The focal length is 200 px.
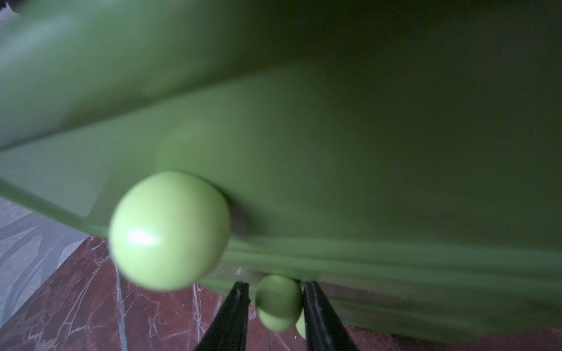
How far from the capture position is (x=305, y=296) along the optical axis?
87mm

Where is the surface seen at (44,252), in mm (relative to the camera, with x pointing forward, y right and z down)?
(396, -464, 143)

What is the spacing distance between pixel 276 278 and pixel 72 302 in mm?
400

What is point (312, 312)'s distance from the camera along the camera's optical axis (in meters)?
0.074

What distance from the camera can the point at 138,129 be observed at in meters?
0.041

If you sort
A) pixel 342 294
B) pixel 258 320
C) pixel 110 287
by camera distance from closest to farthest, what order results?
pixel 342 294 < pixel 258 320 < pixel 110 287

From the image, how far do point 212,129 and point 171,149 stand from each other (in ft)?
0.039

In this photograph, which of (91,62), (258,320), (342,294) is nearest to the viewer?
(91,62)

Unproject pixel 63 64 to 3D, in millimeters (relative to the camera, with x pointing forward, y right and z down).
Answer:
(35, -37, -19)

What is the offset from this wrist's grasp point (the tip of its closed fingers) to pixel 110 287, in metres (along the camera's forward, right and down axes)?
(0.197, -0.244, 0.103)

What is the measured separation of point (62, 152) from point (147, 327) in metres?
0.269

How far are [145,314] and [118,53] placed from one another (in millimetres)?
311

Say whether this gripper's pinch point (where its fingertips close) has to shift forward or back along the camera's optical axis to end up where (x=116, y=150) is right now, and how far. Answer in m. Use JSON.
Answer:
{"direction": "back", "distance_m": 0.049}

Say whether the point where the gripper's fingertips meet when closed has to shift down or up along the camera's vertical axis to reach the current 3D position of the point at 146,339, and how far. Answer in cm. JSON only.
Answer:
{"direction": "down", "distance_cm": 12.4}

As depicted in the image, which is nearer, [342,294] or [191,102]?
[191,102]

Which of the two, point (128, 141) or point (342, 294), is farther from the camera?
point (342, 294)

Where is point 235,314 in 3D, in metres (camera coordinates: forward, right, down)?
(0.071, -0.014, 0.046)

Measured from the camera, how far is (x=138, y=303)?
0.259 m

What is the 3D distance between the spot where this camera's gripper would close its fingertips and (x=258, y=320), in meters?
0.135

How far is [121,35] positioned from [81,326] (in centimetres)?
39.7

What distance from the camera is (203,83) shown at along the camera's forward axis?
0.032 metres

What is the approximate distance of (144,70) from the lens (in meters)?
0.033

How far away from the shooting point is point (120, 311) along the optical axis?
0.857 feet

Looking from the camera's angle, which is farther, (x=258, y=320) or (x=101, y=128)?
(x=258, y=320)

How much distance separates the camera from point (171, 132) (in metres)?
0.039

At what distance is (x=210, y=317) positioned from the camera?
0.216 metres
